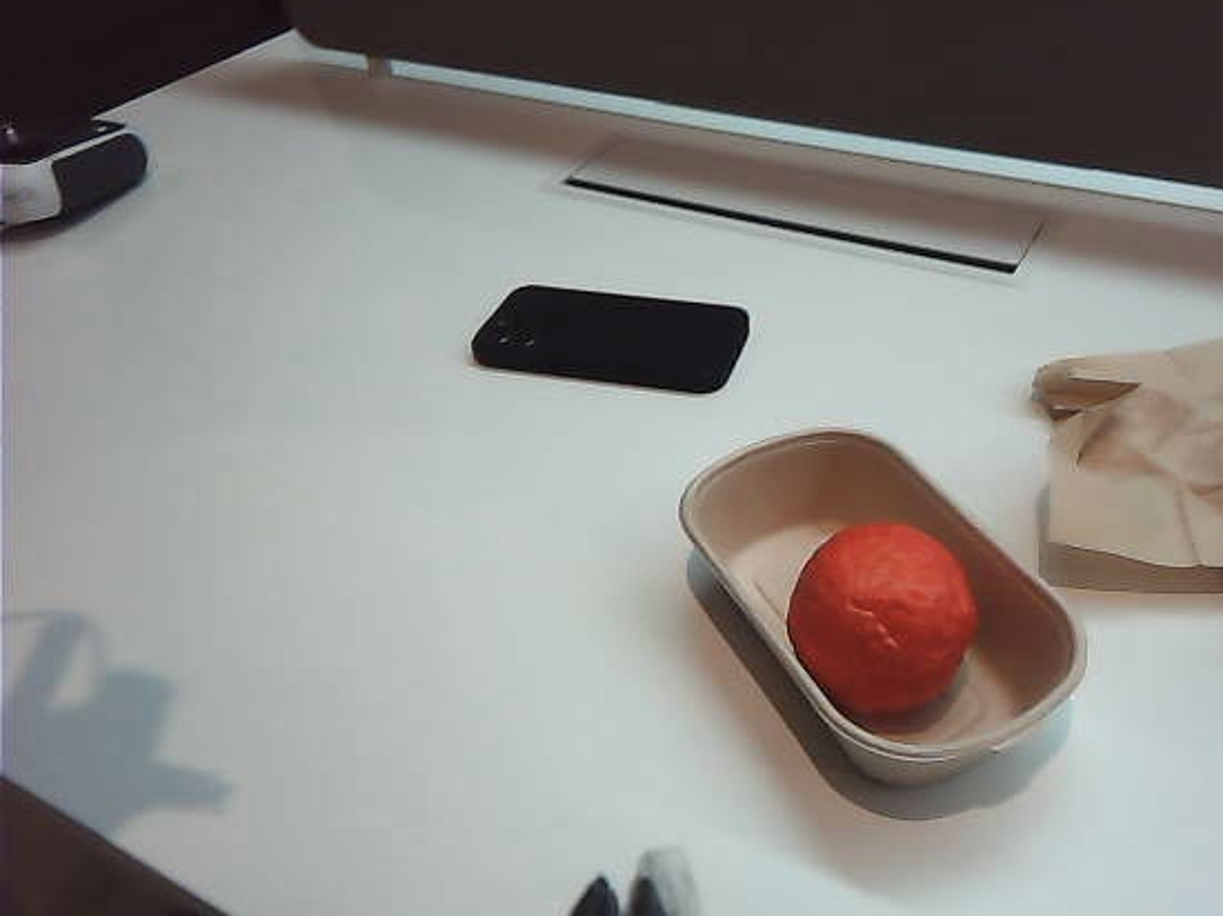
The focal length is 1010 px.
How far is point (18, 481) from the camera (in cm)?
56.6
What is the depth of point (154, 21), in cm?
276.6
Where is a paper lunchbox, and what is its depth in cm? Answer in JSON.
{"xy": [734, 492], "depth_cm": 47.7}
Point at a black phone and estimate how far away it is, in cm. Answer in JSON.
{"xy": [612, 336], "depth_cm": 62.7}
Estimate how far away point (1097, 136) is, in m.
0.721
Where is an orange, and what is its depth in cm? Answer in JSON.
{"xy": [883, 614], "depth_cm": 37.8}
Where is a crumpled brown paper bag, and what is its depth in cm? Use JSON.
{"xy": [1221, 461], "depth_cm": 49.3}
